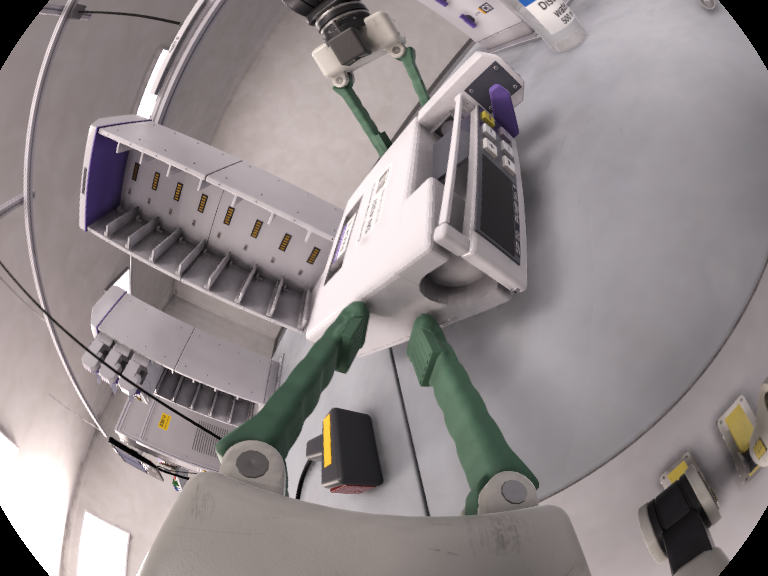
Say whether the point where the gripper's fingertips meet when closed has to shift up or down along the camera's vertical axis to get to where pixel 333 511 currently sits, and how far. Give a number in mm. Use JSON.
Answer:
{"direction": "down", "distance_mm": 20}

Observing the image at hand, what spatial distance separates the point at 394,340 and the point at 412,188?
0.120 m

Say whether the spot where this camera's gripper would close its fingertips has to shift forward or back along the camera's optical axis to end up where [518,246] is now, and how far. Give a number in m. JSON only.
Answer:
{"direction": "back", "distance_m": 0.043}

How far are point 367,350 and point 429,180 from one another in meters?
0.168

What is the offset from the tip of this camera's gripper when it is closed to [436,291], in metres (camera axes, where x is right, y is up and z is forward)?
(0.028, 0.026, -0.017)

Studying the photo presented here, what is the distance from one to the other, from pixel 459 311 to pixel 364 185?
0.209m

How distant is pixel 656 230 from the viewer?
0.100 m

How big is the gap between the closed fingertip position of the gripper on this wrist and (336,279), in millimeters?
78

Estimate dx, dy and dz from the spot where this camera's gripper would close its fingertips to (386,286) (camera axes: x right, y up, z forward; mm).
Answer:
(-2, 29, -28)

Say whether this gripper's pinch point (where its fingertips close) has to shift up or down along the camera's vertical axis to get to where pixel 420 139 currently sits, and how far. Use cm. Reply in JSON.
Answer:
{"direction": "up", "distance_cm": 16.0}

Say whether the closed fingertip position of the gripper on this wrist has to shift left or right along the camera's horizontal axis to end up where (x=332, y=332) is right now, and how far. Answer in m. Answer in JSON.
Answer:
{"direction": "left", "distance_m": 0.030}

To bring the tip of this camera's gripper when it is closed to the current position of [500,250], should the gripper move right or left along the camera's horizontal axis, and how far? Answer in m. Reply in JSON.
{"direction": "right", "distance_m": 0.055}

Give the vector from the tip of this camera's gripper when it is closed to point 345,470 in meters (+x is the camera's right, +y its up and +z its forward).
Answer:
(-0.039, -0.144, 0.033)

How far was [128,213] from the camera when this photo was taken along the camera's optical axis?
0.425 m

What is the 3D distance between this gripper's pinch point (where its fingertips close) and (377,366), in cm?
17.2

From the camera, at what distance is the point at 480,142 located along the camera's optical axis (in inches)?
5.51

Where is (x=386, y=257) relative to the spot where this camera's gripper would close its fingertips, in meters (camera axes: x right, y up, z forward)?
(-0.002, 0.045, -0.025)

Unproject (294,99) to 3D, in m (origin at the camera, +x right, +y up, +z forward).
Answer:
(-1.597, 3.364, 3.734)

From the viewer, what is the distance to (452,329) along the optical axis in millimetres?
242

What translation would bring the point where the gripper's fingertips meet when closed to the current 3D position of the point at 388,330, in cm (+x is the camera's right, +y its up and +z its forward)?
(0.0, -0.4, 2.5)
